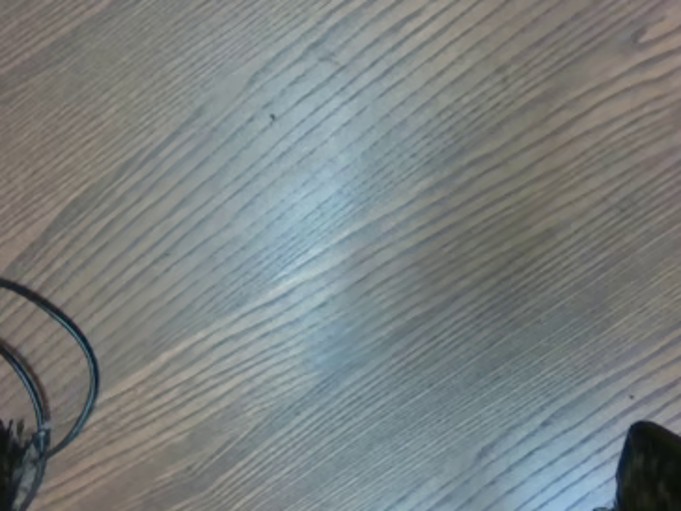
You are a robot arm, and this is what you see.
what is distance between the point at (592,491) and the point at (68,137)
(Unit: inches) 16.3
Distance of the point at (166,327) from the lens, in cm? 40.6
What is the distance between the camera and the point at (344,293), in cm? 39.5
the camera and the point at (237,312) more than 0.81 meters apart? No
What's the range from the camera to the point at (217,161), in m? 0.392
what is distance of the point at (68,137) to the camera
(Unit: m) 0.397
